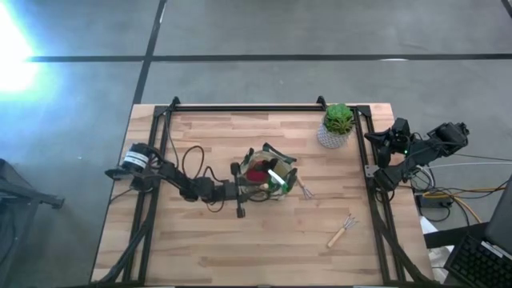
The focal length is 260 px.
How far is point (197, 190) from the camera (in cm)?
78.6
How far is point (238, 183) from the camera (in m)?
0.869
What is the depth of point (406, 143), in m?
0.746
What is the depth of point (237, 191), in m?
0.869
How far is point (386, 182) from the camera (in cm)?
90.0
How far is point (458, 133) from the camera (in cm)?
68.8
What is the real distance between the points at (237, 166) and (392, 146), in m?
0.493
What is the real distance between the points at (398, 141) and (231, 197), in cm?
52.2
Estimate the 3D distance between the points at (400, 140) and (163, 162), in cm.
68.2
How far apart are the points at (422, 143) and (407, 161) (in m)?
0.273
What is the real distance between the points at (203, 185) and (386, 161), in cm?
55.4
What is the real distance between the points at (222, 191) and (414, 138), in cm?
61.5
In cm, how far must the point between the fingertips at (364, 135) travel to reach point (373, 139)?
3.7
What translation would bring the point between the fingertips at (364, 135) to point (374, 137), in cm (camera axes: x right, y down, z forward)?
2.0, 0.6, -3.3
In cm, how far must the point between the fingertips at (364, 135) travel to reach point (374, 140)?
4.1
